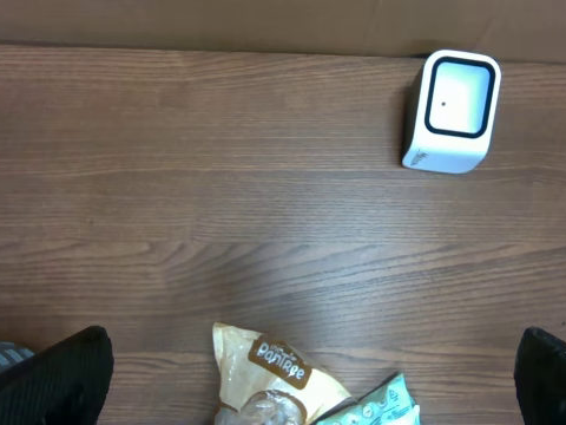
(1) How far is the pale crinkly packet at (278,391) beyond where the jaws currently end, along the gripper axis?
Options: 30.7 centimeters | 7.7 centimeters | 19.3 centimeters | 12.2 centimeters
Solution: 19.3 centimeters
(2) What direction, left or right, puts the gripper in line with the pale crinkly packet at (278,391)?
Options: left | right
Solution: left
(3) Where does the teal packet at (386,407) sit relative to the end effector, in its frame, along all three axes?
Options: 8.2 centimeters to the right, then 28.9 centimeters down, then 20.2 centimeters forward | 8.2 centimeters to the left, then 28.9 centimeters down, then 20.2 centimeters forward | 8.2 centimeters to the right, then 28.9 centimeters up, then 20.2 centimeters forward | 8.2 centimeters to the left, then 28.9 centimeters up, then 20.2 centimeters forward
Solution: 8.2 centimeters to the right, then 28.9 centimeters down, then 20.2 centimeters forward
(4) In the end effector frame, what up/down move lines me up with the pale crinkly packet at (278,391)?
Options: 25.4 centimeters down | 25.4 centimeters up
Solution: 25.4 centimeters down
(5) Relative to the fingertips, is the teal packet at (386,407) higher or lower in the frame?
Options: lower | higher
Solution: lower
